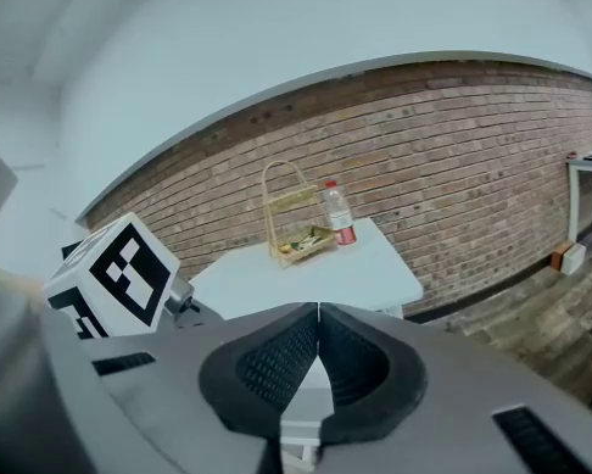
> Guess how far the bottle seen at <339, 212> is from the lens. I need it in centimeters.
51
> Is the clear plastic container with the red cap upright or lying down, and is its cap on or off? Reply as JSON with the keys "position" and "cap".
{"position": "upright", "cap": "on"}
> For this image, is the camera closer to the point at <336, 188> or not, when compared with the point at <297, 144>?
Yes.
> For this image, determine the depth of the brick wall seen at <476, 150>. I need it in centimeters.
61
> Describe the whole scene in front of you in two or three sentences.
Your gripper's dark fingers point toward a white table that holds a light-coloured basket with a tall handle and a red-capped bottle. Behind the table is a brick wall with a white section above it, and wood-look flooring shows on the right. A white cube with black-and-white square markers is on the left.
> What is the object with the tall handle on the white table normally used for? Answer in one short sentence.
It is a basket, normally used for holding or carrying small items.
